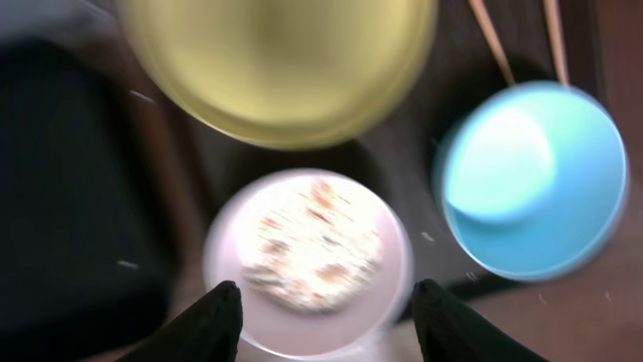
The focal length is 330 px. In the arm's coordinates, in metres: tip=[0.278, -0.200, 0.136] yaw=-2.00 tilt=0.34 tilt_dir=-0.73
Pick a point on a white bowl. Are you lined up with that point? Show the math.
White bowl: at (312, 241)
Going straight down, the gripper lands at: (303, 206)
Error right in the picture ≈ 0.006 m
Error up in the picture ≈ -0.026 m
Picture right, in the arm's axes = (cos(yaw), sin(yaw)) = (cos(-2.00), sin(-2.00)) = (-0.416, -0.909)
Picture up, in the arm's axes = (-sin(yaw), cos(yaw)) = (0.909, -0.416)
Move = error right × picture right + error up × picture up = 0.006 × (-0.416, -0.909) + (-0.026) × (0.909, -0.416) = (-0.026, 0.005) m
Target = tip + move = (0.278, -0.200) + (-0.026, 0.005) = (0.252, -0.195) m
Distance to move = √((-0.026)² + 0.005²) = 0.026 m
Lined up (within 0.02 m)? 0.026 ≥ 0.02, so no
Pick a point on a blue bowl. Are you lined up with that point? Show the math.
Blue bowl: at (531, 181)
Going straight down, the gripper lands at: (303, 206)
Error right in the picture ≈ 0.171 m
Error up in the picture ≈ 0.016 m
Picture right, in the arm's axes = (cos(yaw), sin(yaw)) = (cos(-2.00), sin(-2.00)) = (-0.416, -0.909)
Picture up, in the arm's axes = (-sin(yaw), cos(yaw)) = (0.909, -0.416)
Move = error right × picture right + error up × picture up = 0.171 × (-0.416, -0.909) + 0.016 × (0.909, -0.416) = (-0.057, -0.162) m
Target = tip + move = (0.278, -0.200) + (-0.057, -0.162) = (0.221, -0.362) m
Distance to move = √((-0.057)² + (-0.162)²) = 0.172 m
Lined up (within 0.02 m)? 0.172 ≥ 0.02, so no
